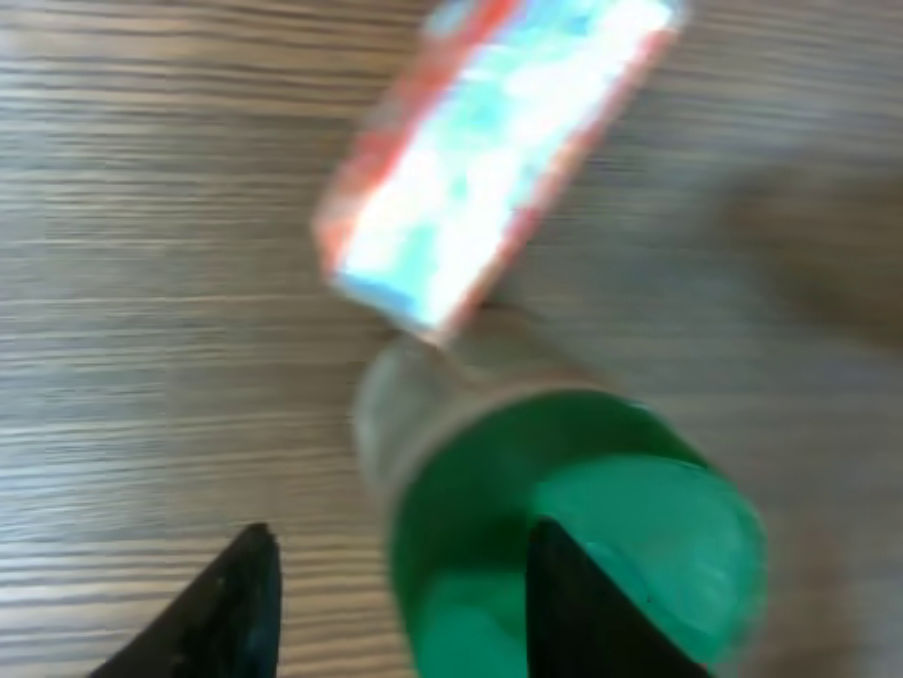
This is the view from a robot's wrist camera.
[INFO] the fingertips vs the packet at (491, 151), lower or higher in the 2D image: Lower
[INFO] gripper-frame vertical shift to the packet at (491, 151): 5.5 cm up
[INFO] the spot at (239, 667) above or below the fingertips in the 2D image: Below
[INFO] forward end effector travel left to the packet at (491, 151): 4.0 cm
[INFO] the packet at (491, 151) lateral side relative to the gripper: Right
